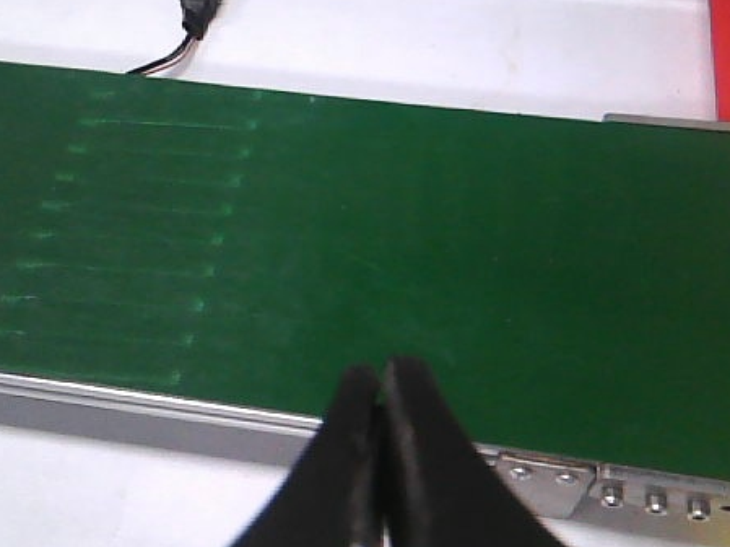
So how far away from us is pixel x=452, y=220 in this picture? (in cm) 32.5
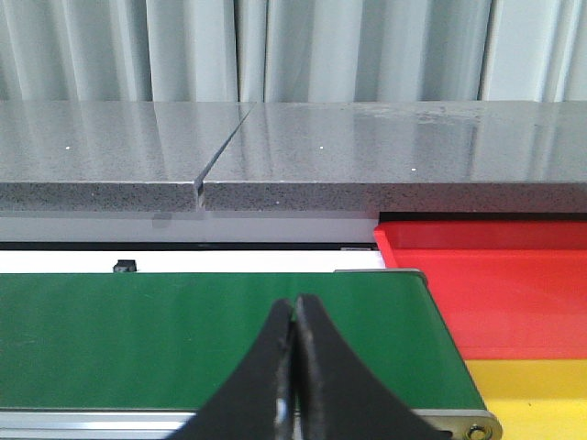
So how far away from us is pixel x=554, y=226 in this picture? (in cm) 55.7
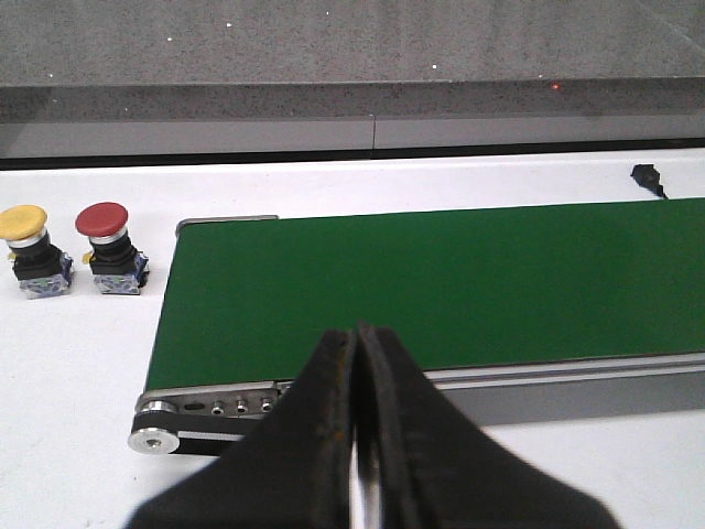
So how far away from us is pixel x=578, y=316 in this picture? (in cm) 36.2
